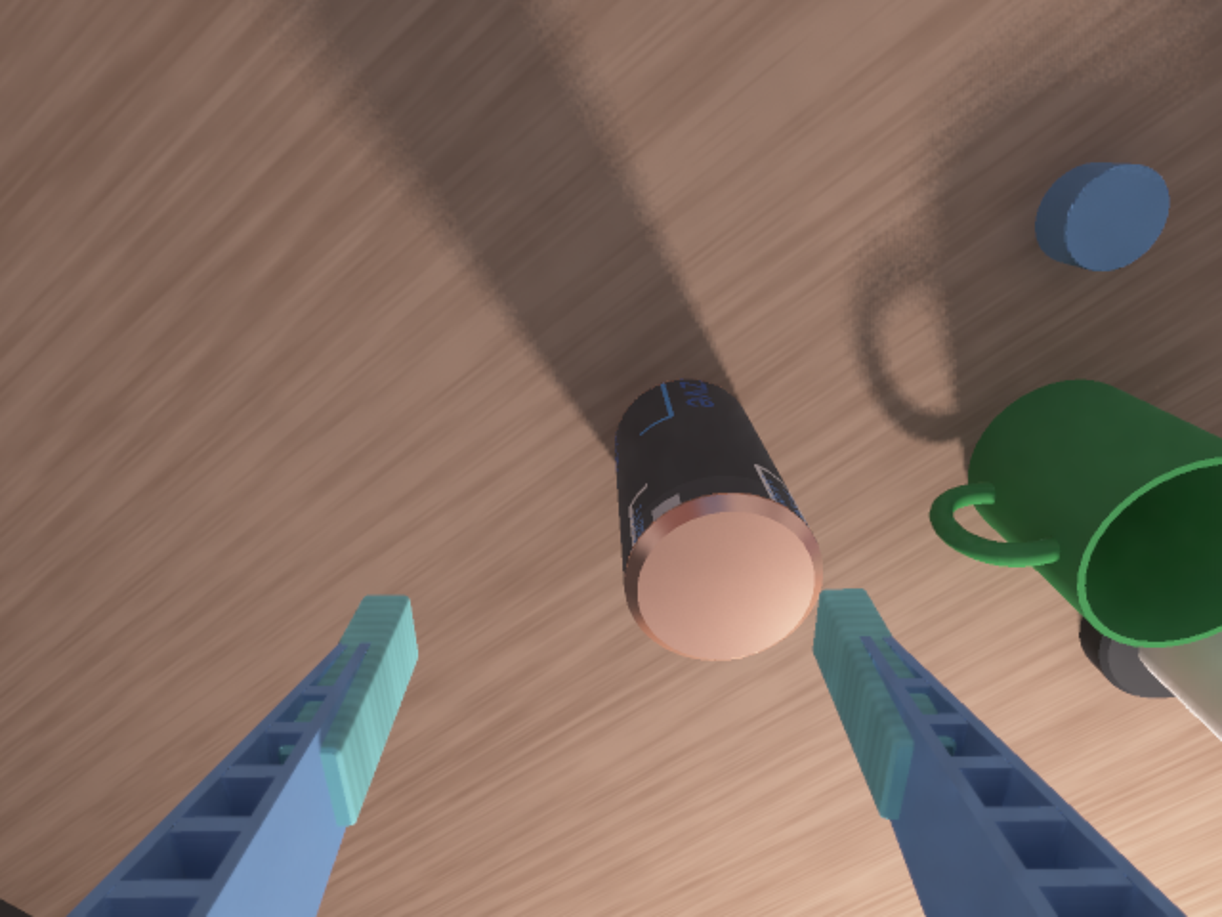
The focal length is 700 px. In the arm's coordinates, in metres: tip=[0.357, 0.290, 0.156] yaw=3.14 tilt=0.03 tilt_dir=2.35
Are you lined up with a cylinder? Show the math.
Cylinder: at (1102, 214)
Where the gripper would land: (601, 319)
Offset right in the picture ≈ 0.201 m
Offset up in the picture ≈ 0.042 m
Picture right, in the arm's axes = (cos(yaw), sin(yaw)) = (cos(3.14), sin(3.14)) = (-1.000, 0.002)
Picture up, in the arm's axes = (-sin(yaw), cos(yaw)) = (-0.002, -1.000)
Move = offset right * picture right + offset up * picture up = 0.201 * (-1.000, 0.002) + 0.042 * (-0.002, -1.000) = (-0.201, -0.042) m
New position = tip + move = (0.357, 0.290) + (-0.201, -0.042) = (0.156, 0.248) m
Distance to move = sqrt((-0.201)^2 + (-0.042)^2) = 0.205 m
Lined up (within 0.02 m)? 0.205 >= 0.02, so no
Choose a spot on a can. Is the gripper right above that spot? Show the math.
Can: at (709, 526)
Where the gripper would land: (601, 319)
Offset right in the picture ≈ 0.032 m
Offset up in the picture ≈ -0.037 m
Picture right, in the arm's axes = (cos(yaw), sin(yaw)) = (cos(3.14), sin(3.14)) = (-1.000, 0.002)
Picture up, in the arm's axes = (-sin(yaw), cos(yaw)) = (-0.002, -1.000)
Move = offset right * picture right + offset up * picture up = 0.032 * (-1.000, 0.002) + (-0.037) * (-0.002, -1.000) = (-0.032, 0.037) m
New position = tip + move = (0.357, 0.290) + (-0.032, 0.037) = (0.325, 0.327) m
Distance to move = sqrt((-0.032)^2 + 0.037^2) = 0.049 m
Lined up (within 0.02 m)? 0.049 >= 0.02, so no
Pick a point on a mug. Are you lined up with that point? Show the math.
Mug: at (1077, 486)
Where the gripper would land: (601, 319)
Offset right in the picture ≈ 0.187 m
Offset up in the picture ≈ -0.055 m
Picture right, in the arm's axes = (cos(yaw), sin(yaw)) = (cos(3.14), sin(3.14)) = (-1.000, 0.002)
Picture up, in the arm's axes = (-sin(yaw), cos(yaw)) = (-0.002, -1.000)
Move = offset right * picture right + offset up * picture up = 0.187 * (-1.000, 0.002) + (-0.055) * (-0.002, -1.000) = (-0.187, 0.055) m
New position = tip + move = (0.357, 0.290) + (-0.187, 0.055) = (0.170, 0.345) m
Distance to move = sqrt((-0.187)^2 + 0.055^2) = 0.195 m
Lined up (within 0.02 m)? 0.195 >= 0.02, so no
